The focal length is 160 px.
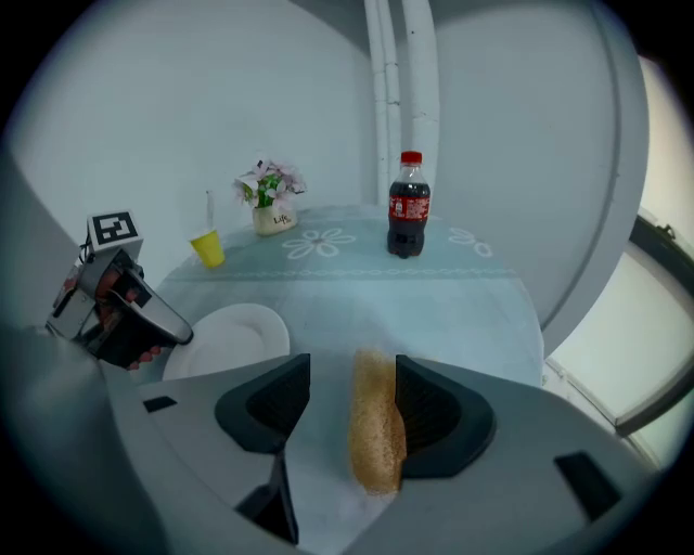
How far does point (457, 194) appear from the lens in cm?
48.9

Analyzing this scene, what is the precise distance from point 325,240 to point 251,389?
12.85 inches

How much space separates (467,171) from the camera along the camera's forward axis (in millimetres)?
427

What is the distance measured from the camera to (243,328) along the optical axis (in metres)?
0.166

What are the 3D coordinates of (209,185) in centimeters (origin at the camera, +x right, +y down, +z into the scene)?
(-59.1, -39.4, 52.1)

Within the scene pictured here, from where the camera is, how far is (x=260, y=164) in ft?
1.080

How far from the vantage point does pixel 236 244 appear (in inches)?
15.80

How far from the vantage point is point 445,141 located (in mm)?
397

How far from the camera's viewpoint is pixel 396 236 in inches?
9.99

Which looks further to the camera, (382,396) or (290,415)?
(382,396)

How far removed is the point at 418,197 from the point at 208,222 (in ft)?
1.261

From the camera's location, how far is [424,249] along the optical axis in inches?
11.41

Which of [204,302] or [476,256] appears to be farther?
[476,256]

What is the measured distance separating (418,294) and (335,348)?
0.121 metres

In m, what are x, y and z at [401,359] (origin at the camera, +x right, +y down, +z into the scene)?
(0.031, 0.048, 0.088)

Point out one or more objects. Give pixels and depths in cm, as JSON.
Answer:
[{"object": "yellowish-brown sponge", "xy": [376, 429], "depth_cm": 8.2}]

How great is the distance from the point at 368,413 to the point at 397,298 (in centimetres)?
12.9

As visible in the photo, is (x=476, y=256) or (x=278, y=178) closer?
(x=476, y=256)
